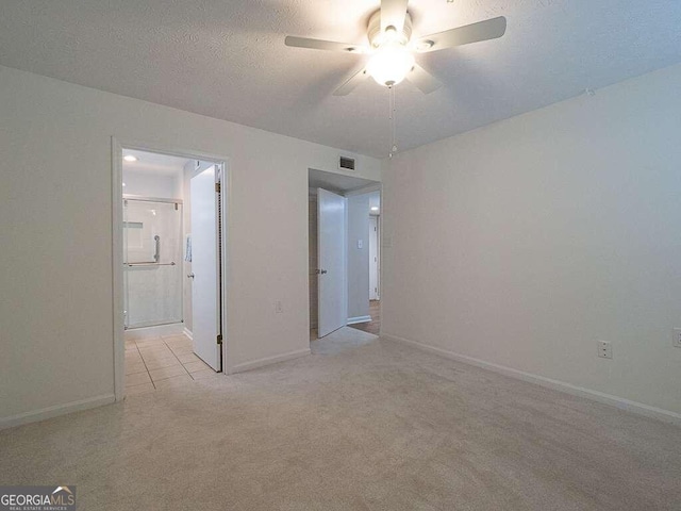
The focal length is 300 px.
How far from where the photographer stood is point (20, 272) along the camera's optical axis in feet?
6.37

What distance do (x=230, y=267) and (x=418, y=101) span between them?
7.10 ft

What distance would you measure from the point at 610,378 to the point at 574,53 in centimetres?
222

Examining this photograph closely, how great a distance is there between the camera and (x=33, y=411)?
6.46ft

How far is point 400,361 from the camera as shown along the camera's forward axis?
10.2ft

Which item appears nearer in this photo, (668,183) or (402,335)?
(668,183)

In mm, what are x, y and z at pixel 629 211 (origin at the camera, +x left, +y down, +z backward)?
(-2031, -310, -2104)

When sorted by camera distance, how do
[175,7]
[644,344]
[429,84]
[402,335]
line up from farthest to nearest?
[402,335]
[644,344]
[429,84]
[175,7]

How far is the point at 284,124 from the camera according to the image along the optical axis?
2805 millimetres

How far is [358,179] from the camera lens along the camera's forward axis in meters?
3.86

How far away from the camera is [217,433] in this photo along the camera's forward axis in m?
1.84

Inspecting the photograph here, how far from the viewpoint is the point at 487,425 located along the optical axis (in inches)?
76.1

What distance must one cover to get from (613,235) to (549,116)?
3.51 ft

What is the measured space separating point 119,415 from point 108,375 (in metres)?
0.34

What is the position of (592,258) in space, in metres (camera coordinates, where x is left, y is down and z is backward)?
(-1.90, 0.02, -2.26)

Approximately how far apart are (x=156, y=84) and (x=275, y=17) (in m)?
1.14

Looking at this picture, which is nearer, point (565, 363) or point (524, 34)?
point (524, 34)

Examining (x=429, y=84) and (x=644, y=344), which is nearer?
(x=429, y=84)

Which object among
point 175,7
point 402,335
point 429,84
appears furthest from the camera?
point 402,335

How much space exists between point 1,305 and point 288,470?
2066 mm

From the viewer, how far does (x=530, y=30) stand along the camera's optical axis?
1.60 metres

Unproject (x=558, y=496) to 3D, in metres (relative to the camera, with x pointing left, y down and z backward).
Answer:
(-1.00, 1.10, -1.37)

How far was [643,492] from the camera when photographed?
54.6 inches
